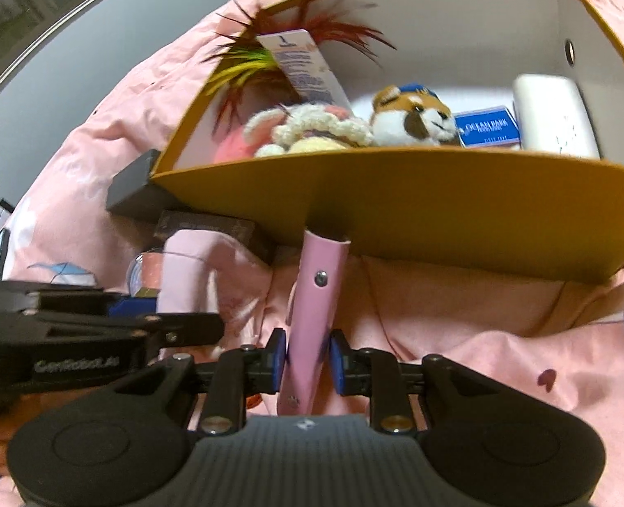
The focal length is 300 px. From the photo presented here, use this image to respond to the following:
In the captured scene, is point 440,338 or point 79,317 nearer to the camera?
point 79,317

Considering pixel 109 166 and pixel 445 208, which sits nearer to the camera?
pixel 445 208

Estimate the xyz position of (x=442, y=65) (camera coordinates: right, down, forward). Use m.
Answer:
(0.135, -0.195, 0.255)

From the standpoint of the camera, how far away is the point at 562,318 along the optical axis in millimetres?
141

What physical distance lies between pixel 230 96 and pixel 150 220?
0.445 feet

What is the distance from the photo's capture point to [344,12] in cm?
22.8

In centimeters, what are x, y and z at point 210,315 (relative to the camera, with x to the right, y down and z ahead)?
(-5.5, 3.3, 15.8)

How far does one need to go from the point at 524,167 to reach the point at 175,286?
0.18 meters

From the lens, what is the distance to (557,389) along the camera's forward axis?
4.03 inches

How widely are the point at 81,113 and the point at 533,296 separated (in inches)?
64.72

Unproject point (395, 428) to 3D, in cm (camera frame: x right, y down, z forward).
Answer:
(1.7, 3.5, 5.4)

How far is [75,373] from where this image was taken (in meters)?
0.08

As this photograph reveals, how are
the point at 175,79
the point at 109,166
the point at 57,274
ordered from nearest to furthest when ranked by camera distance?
the point at 57,274, the point at 109,166, the point at 175,79

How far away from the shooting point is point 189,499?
0.03m

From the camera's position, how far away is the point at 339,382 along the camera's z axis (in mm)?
99

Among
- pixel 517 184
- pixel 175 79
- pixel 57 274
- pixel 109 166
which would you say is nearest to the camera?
pixel 517 184

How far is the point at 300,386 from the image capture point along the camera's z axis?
5.20 inches

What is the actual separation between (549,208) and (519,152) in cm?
3.8

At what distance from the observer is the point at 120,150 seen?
251 mm

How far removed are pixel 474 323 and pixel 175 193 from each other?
224 mm

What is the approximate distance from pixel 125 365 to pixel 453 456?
0.11 m

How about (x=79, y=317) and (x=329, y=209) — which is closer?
(x=79, y=317)

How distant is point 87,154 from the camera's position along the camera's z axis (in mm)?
232
